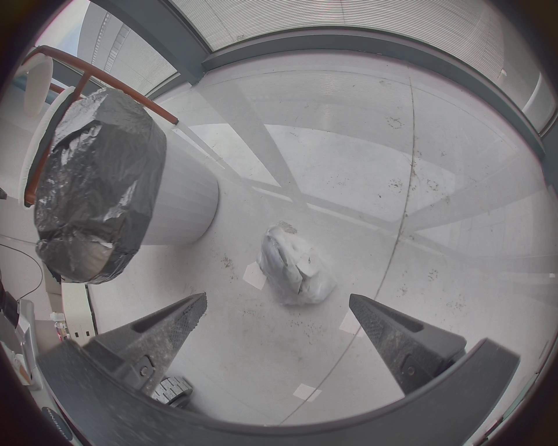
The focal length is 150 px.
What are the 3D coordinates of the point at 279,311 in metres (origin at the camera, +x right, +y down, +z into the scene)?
(0.001, 0.137, 0.216)

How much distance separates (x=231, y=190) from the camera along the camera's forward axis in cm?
28.2

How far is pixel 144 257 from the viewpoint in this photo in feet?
1.226

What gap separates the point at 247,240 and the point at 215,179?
14.9 centimetres

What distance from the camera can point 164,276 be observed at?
1.064ft

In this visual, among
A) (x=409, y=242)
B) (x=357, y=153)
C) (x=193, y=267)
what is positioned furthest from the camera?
(x=193, y=267)

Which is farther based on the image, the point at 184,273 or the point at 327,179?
the point at 184,273

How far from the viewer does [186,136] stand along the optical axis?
0.384 metres

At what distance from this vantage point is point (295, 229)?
228 millimetres

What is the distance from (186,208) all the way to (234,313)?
7.77 inches

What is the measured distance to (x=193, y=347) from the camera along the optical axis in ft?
0.870

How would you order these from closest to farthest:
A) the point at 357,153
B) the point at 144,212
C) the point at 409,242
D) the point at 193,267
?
1. the point at 144,212
2. the point at 409,242
3. the point at 357,153
4. the point at 193,267

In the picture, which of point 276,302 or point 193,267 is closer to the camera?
point 276,302

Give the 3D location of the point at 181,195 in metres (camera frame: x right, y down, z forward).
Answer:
(-0.143, -0.041, 0.197)

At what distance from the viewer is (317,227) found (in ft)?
0.712

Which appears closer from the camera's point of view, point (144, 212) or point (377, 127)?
point (144, 212)

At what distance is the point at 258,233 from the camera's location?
0.816 ft

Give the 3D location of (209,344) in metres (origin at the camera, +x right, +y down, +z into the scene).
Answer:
(-0.147, 0.256, 0.251)

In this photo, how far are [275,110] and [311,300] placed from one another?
14.18 inches

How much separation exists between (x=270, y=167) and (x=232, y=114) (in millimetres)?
218

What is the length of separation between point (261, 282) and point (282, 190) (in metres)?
0.153

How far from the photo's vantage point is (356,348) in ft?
0.548

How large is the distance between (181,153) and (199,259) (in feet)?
0.668
